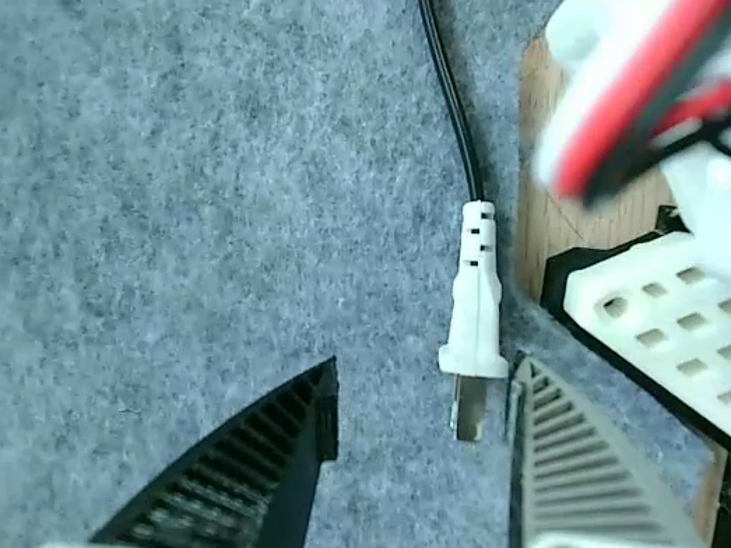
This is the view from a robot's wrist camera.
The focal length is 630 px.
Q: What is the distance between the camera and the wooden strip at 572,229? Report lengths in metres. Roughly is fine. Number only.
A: 0.15
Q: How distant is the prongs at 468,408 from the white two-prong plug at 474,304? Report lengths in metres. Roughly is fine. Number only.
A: 0.02
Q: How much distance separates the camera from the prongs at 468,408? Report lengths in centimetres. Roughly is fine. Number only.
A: 14
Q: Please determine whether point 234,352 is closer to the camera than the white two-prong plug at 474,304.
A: Nope
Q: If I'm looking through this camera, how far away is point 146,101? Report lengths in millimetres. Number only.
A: 150
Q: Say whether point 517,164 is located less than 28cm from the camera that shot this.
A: Yep
